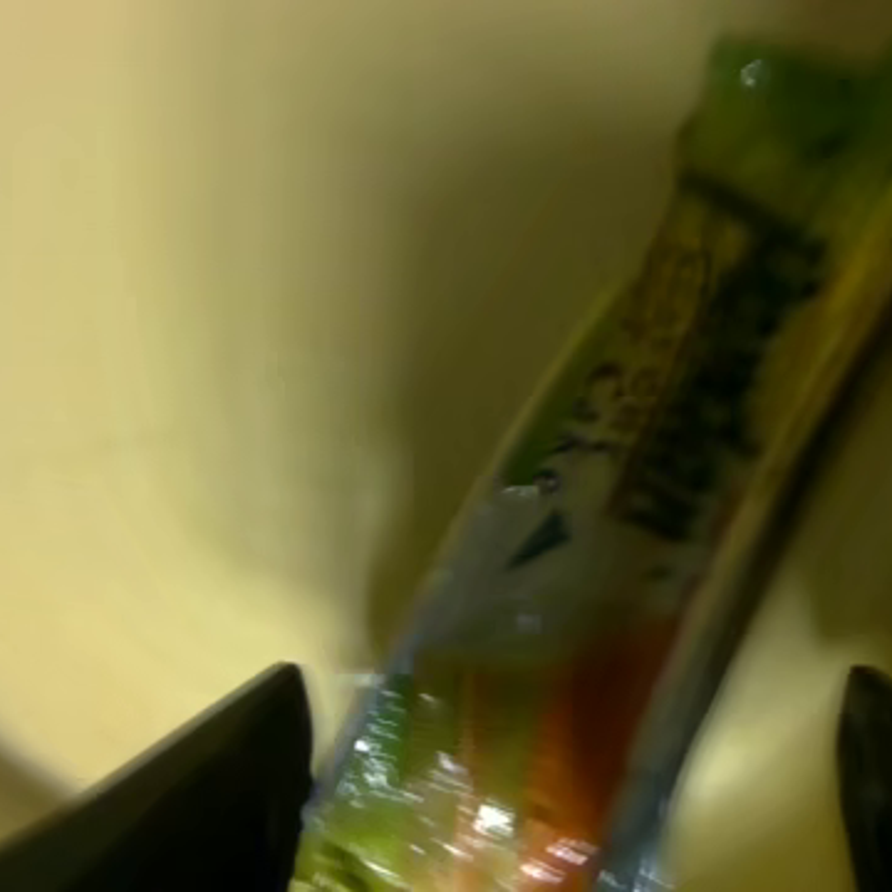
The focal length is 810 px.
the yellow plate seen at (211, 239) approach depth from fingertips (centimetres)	3.4
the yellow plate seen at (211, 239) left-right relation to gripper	left
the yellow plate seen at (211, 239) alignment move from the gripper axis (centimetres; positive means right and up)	-4.6, 5.2
